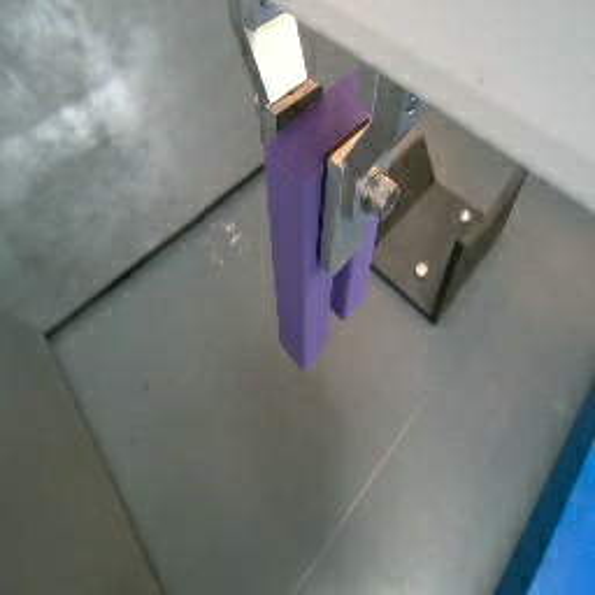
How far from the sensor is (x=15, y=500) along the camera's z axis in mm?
202

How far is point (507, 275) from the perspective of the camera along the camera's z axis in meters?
0.335

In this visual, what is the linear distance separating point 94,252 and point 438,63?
0.333 meters

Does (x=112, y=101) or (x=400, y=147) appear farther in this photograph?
(x=400, y=147)

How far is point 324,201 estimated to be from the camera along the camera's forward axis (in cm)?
12.6

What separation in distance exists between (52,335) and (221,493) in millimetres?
192

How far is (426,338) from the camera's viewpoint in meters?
0.306

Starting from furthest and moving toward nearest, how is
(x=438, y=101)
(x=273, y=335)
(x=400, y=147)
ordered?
1. (x=400, y=147)
2. (x=273, y=335)
3. (x=438, y=101)

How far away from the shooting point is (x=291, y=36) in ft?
0.401

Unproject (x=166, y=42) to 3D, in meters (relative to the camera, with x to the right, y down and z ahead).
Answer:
(-0.124, -0.193, 0.361)

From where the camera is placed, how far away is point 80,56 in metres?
0.325

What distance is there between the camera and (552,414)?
272 mm

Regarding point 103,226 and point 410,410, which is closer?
point 410,410

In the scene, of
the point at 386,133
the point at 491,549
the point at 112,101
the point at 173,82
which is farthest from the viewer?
the point at 173,82

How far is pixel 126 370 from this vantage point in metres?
0.300

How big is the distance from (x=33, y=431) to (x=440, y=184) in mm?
394

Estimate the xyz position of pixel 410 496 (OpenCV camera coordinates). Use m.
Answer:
(0.082, 0.101, 0.248)

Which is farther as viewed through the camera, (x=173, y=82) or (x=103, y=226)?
(x=173, y=82)

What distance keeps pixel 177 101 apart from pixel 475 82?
1.169 ft

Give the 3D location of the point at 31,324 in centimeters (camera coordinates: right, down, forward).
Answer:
(-22.0, 1.5, 30.6)

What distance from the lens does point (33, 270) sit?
30.6 cm

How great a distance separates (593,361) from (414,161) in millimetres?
202

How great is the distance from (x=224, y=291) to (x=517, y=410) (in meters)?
0.251
